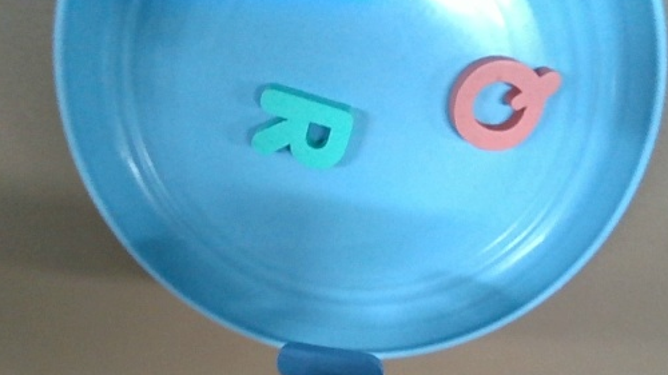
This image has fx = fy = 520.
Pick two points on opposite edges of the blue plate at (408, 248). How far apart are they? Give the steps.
True span ≈ 19.6 cm
Edge pixels: (67, 130), (656, 130)
Span in the image = 656 − 67 = 589 px
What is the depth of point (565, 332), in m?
0.241
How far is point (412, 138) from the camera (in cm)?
19.2
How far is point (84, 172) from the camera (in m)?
0.178
